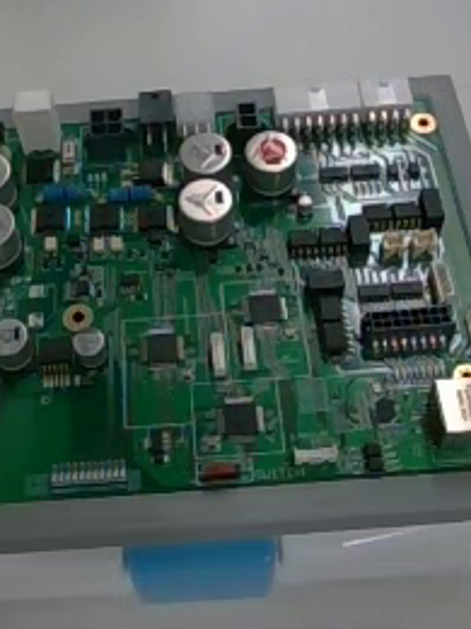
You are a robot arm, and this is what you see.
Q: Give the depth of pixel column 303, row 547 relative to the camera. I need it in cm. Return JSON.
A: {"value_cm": 38.3}
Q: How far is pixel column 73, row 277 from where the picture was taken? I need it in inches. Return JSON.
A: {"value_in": 12.5}
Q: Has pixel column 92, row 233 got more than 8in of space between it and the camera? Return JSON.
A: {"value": true}
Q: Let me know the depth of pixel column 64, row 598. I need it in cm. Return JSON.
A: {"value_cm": 41.9}
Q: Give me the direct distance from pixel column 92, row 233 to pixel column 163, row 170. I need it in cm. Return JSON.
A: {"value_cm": 3.4}
